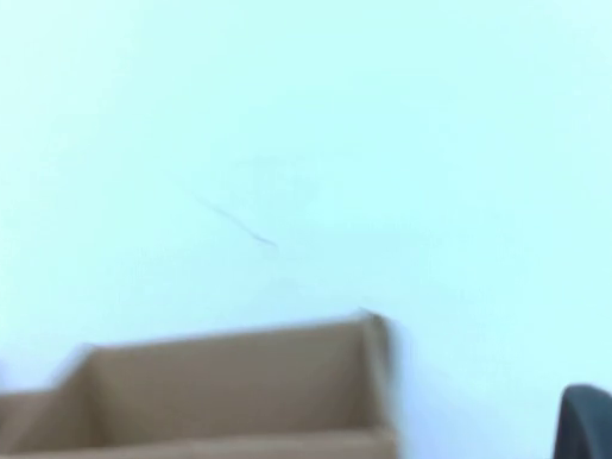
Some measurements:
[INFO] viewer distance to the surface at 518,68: 57.7 centimetres
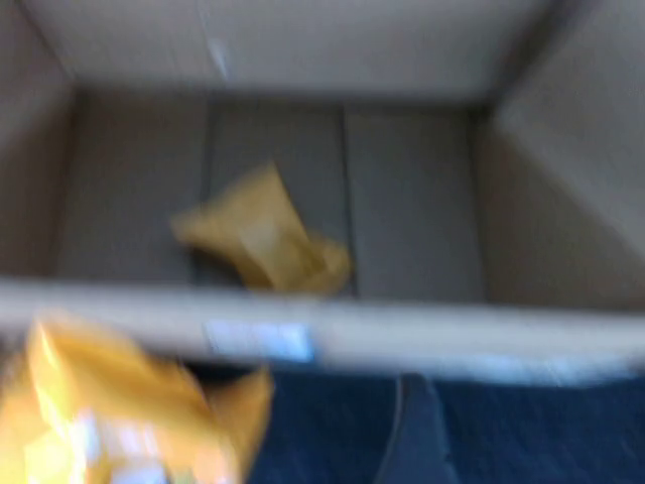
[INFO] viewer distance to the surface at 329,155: 40.7 centimetres
